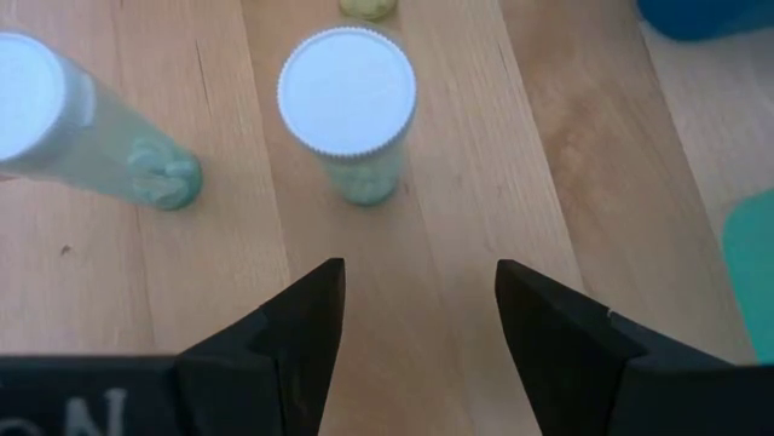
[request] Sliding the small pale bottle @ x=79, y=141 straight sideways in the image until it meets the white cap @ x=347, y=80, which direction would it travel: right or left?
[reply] right
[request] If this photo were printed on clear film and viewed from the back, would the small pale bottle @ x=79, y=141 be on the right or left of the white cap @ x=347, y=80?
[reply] right
